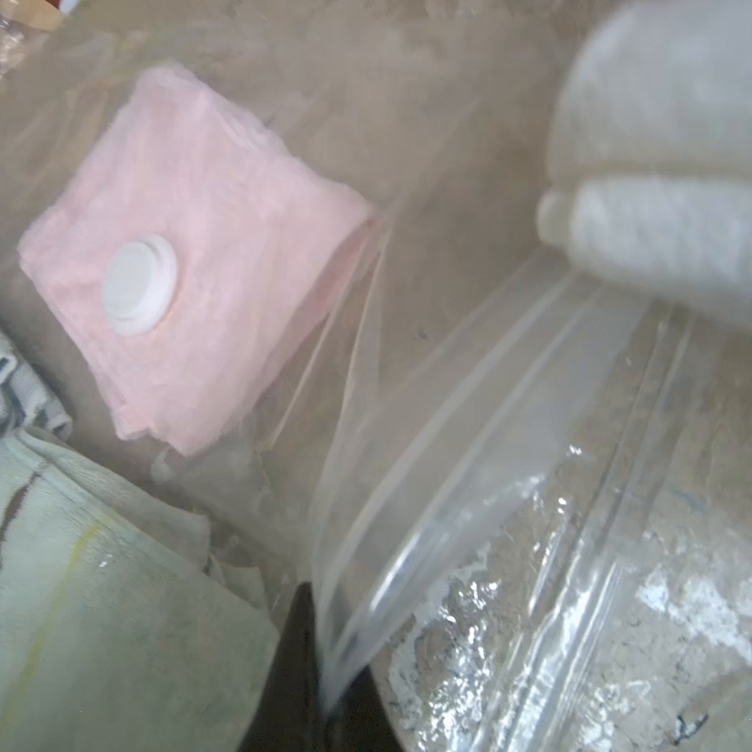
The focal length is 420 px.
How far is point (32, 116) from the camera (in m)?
0.367
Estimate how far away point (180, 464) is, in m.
0.227
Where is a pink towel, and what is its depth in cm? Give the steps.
Pixel: (187, 173)
Edge pixels: (97, 382), (276, 135)
Apparent size = sqrt((276 - 97)^2 + (382 - 135)^2) = 305 px
Actual size: about 15.4 cm
Depth = focal length * actual size / apparent size = 420 * 15.4 / 305 = 21.2 cm
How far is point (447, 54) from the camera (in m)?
0.242
